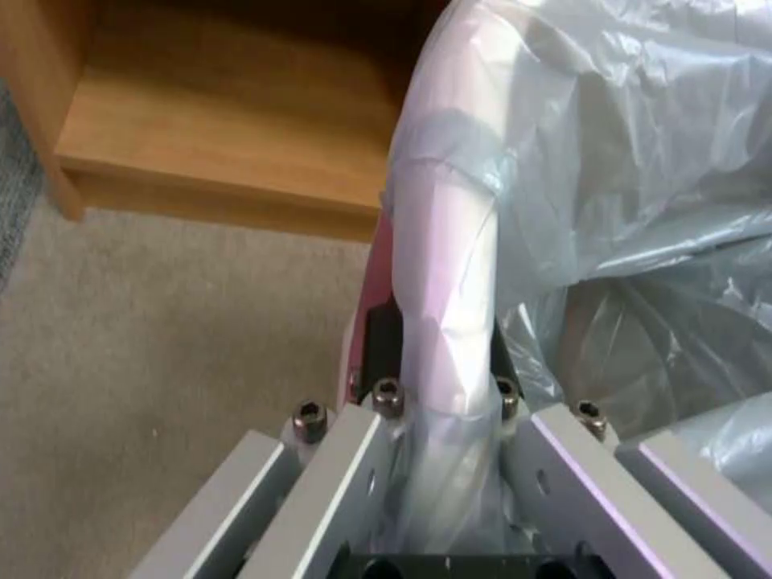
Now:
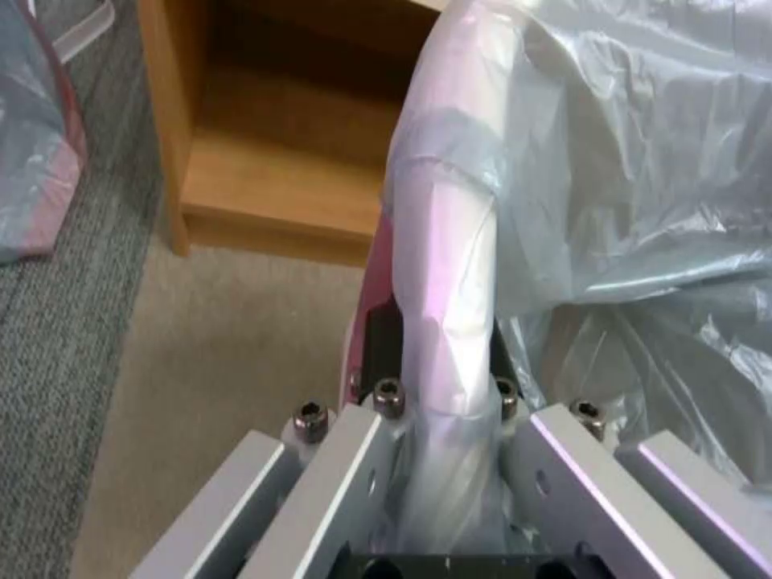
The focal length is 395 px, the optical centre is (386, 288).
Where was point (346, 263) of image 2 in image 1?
[278, 228]
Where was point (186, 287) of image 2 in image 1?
[77, 256]
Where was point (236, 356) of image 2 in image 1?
[134, 335]
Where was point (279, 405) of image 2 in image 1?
[184, 391]
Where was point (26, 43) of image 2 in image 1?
out of view
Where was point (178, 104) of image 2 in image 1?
[31, 28]
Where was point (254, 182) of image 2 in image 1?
[155, 132]
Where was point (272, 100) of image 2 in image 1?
[186, 38]
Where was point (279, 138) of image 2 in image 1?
[191, 82]
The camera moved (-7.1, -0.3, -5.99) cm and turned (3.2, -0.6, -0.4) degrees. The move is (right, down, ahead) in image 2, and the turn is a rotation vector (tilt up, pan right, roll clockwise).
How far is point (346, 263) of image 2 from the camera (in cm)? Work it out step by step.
Same point in image 1: (278, 228)
Lens distortion: small, but non-square pixels can throw off triangulation
Depth by eye ≈ 52.0 cm
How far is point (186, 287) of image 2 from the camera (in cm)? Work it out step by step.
Same point in image 1: (77, 256)
Lens distortion: small
With the camera's turn undone = (77, 256) rotated by (-3.2, 0.6, 0.4) degrees = (85, 276)
Parallax in x = 85 - 186 = -101 px
Pixels from centre = 85 - 386 = -301 px
Depth = (focal length · move right - pixels from centre · move ahead) / parallax = (395 · (-7.1) - (-301) · (-5.99)) / (-101) = (-2804.5 - 1802.99) / (-101) = -4607.49 / (-101) = 45.6 cm
